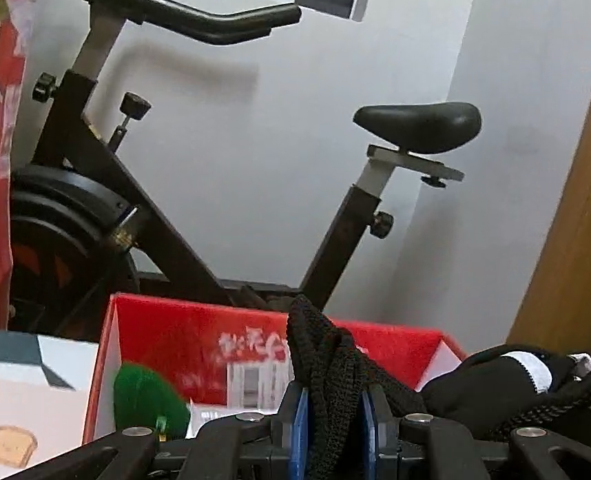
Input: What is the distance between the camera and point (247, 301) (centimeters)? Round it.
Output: 81
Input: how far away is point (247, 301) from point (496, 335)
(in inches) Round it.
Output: 18
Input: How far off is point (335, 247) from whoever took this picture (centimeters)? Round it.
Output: 100
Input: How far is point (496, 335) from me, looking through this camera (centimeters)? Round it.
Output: 89
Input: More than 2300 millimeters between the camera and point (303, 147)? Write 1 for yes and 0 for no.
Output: 0
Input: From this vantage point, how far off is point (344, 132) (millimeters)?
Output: 1221
